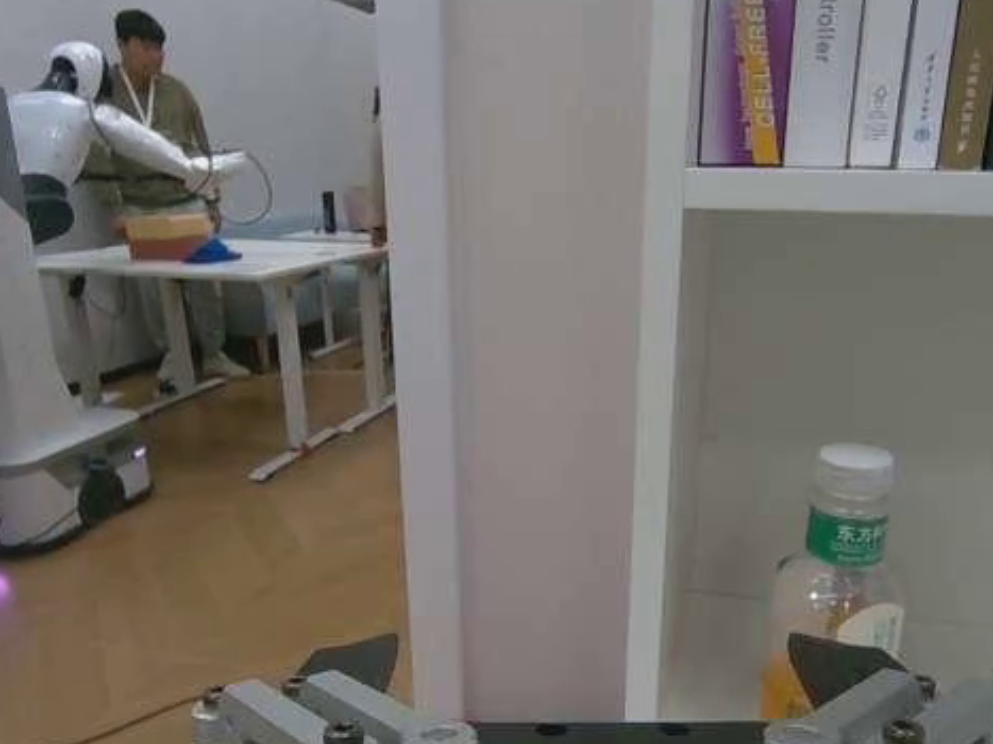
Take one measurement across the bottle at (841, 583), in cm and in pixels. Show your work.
Real span: about 6.4 cm
Edge pixels: (776, 577), (899, 590)
Span in pixels = sqrt((899 - 776)^2 + (590 - 577)^2) = 124 px
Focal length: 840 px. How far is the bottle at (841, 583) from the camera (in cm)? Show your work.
Depth = focal length * real span / span in pixels = 840 * 6.4 / 124 = 43.4 cm
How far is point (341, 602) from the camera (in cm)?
215.3
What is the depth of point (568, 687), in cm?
80.1
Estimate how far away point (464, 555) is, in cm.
76.9
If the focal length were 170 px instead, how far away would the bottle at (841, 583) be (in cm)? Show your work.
Depth = focal length * real span / span in pixels = 170 * 6.4 / 124 = 8.8 cm
